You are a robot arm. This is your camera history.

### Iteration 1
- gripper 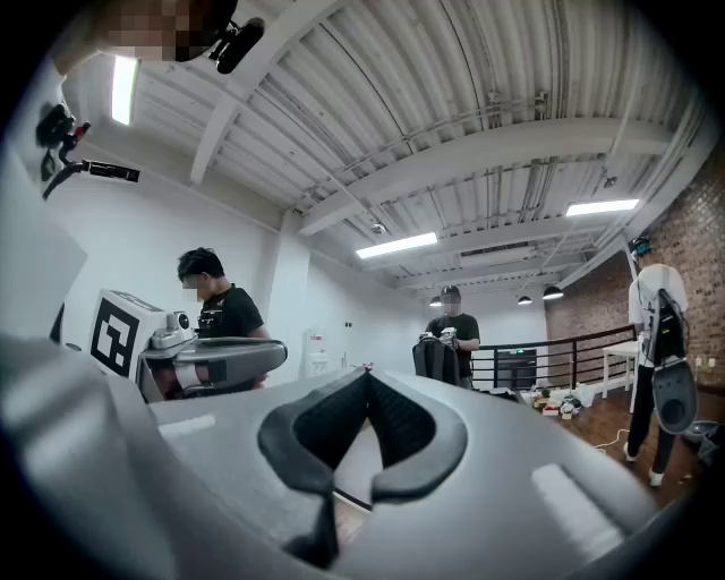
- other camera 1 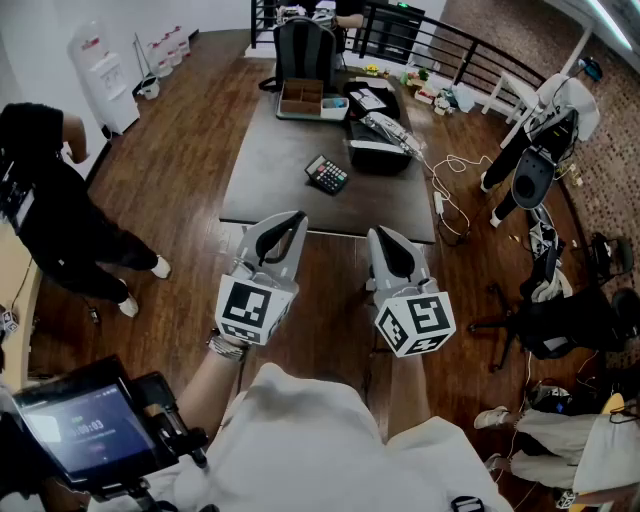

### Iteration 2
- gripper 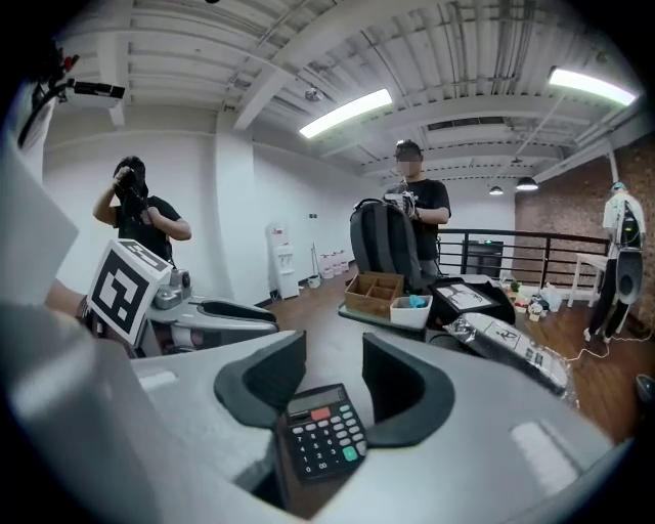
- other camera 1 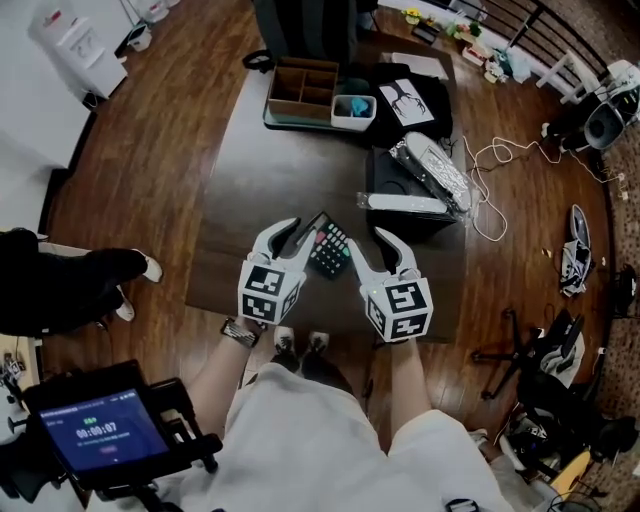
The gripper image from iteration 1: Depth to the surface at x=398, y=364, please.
4.97 meters
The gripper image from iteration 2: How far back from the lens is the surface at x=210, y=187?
1.66 meters
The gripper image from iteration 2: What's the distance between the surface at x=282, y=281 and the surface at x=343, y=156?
3.46 meters
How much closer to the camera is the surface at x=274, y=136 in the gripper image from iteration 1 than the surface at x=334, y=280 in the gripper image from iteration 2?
1.93 meters
